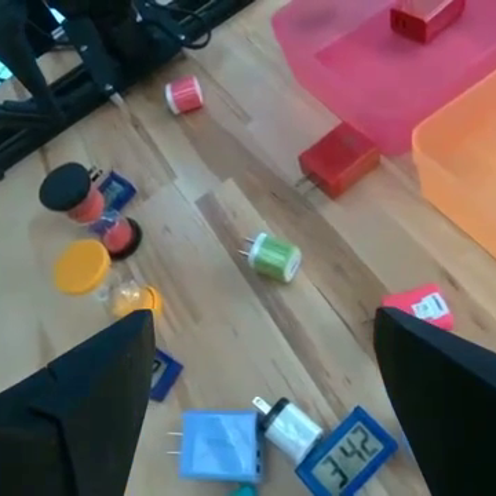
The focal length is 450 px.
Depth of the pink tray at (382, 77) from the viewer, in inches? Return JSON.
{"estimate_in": 17.5}
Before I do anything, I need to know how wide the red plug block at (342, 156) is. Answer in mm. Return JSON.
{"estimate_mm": 59}
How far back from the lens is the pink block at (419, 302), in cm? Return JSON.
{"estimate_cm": 30.3}
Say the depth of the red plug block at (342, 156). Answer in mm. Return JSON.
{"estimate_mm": 386}
